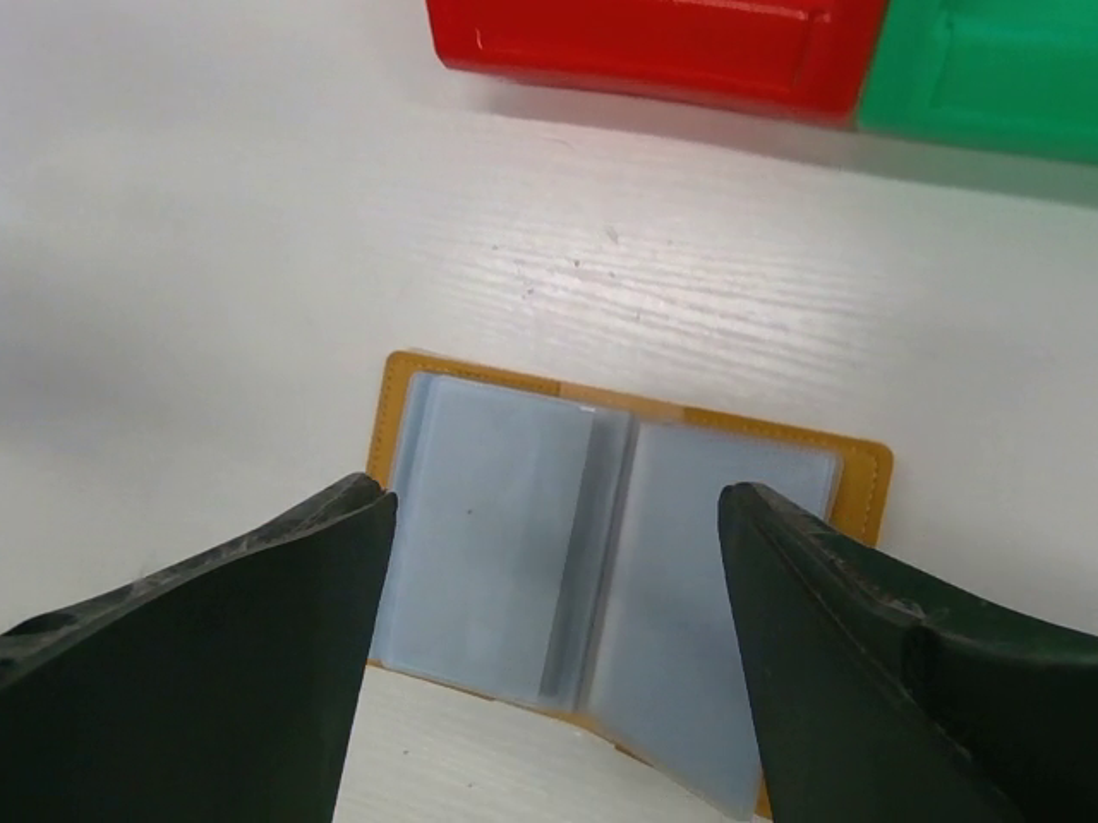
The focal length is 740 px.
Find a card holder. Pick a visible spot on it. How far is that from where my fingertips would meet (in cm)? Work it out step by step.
Where the fingertips would meet: pixel (553, 499), depth ≈ 14.9 cm
Card holder: pixel (553, 607), depth ≈ 22.8 cm
Ahead = object depth - fingertip depth = 22.8 - 14.9 = 7.9 cm
Right of the fingertips ≈ -0.1 cm
Down from the fingertips ≈ 4.3 cm
Straight-line distance = √(ahead² + right² + down²) = √(7.9² + (-0.1)² + 4.3²) = 9.0 cm
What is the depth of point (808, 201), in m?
0.220
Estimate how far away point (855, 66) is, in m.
0.180
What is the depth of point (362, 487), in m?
0.136
